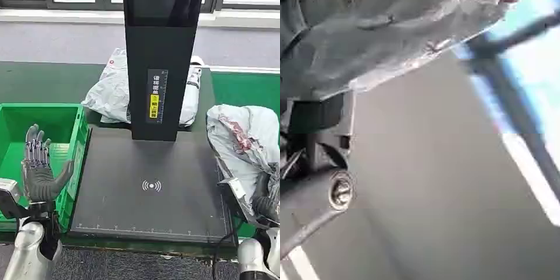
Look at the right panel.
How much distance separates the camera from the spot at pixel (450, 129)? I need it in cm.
348 centimetres or so.

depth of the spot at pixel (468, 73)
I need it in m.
3.26 metres from the camera.

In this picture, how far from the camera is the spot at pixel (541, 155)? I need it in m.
Roughly 3.32 metres from the viewpoint.

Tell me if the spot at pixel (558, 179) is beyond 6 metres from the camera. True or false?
false

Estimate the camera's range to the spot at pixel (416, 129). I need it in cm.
That's 362 centimetres.

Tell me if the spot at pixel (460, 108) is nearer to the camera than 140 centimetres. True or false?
false

